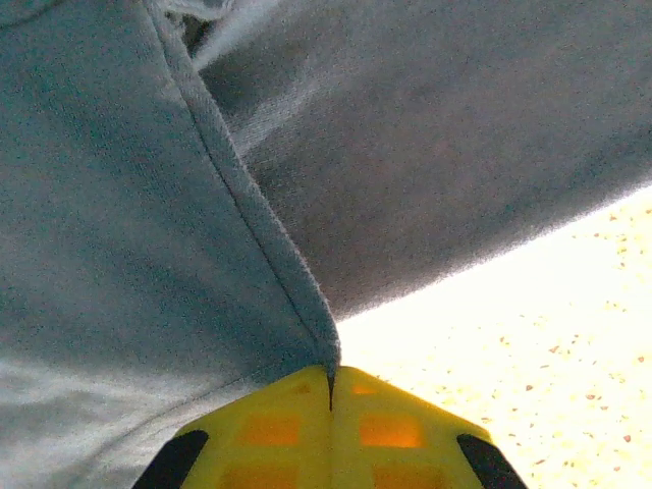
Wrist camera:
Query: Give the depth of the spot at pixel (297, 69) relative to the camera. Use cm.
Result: Roughly 12.0 centimetres.
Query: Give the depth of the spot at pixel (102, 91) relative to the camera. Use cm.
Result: Roughly 9.6 centimetres.
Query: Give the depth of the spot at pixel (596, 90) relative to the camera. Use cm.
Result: Roughly 11.7 centimetres.
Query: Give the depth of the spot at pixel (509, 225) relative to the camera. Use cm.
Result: Roughly 13.0 centimetres.
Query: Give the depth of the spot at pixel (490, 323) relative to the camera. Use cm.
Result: Roughly 14.1 centimetres.
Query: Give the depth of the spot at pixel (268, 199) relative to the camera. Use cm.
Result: Roughly 13.2 centimetres.
